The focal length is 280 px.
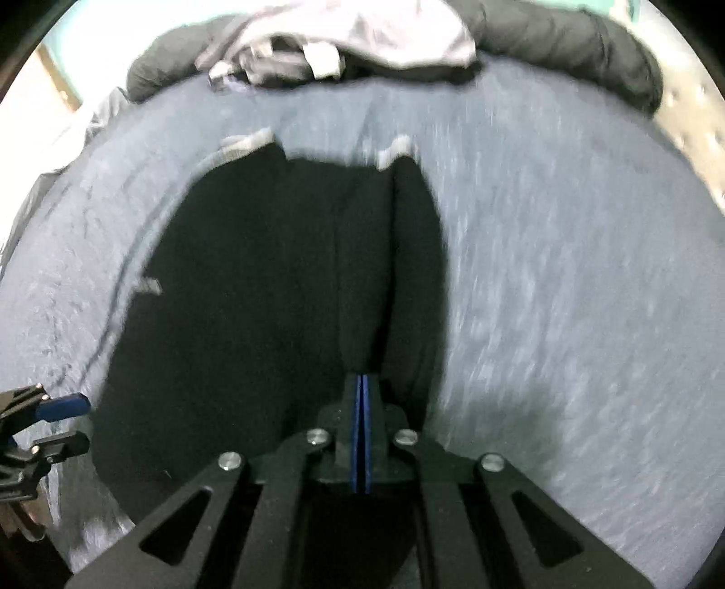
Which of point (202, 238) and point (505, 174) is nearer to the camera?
point (202, 238)

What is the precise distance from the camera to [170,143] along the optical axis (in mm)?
322

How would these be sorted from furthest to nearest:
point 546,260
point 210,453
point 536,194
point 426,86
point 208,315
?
point 426,86 > point 536,194 > point 546,260 > point 208,315 > point 210,453

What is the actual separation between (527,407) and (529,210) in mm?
163

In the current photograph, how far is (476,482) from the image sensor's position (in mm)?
63

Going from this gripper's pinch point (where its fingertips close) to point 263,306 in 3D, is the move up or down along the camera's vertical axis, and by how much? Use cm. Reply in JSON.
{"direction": "up", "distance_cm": 3.8}

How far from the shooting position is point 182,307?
0.150 meters

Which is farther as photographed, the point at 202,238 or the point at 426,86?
the point at 426,86

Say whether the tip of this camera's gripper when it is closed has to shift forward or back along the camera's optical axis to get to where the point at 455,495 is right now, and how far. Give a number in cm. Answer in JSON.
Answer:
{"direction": "back", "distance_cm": 7.5}

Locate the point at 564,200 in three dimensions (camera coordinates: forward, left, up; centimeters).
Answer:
(20.0, -19.4, 10.5)

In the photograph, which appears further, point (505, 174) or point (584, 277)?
point (505, 174)

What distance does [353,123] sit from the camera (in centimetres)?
27.4

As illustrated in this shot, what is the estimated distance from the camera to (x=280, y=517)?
0.156 feet

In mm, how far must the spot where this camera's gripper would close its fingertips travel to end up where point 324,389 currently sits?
26

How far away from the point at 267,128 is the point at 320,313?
28.5cm

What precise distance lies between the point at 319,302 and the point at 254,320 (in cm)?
4.0

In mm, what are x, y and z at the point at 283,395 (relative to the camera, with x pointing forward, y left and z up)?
(139, 42, -46)

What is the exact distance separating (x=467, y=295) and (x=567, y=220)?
5.34 inches

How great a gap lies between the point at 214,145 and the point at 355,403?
0.370 metres

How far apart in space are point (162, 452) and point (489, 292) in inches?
9.06

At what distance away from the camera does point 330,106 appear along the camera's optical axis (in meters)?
0.303

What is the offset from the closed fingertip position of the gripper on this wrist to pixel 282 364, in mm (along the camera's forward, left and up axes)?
(16, 44, 6)

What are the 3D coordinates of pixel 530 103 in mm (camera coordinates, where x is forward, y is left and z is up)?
(304, -283, 345)

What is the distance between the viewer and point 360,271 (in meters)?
0.163

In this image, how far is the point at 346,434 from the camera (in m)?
0.082

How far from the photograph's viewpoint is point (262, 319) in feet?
0.507

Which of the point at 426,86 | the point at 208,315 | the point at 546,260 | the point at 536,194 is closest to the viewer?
the point at 208,315
